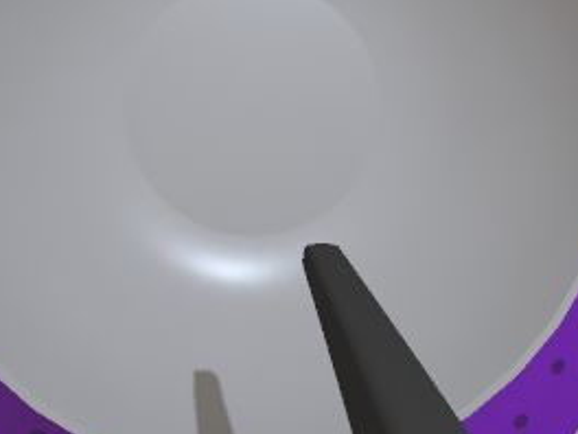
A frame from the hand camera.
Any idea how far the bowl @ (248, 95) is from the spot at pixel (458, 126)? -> Estimated: 6.5 centimeters.
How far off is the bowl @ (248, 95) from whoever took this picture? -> Around 21.6 centimeters.
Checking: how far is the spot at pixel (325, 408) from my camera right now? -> Estimated at 19.4 centimeters.
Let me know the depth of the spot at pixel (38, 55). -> Estimated at 19.4 centimeters.
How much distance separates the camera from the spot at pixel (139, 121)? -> 21.2 centimeters from the camera.
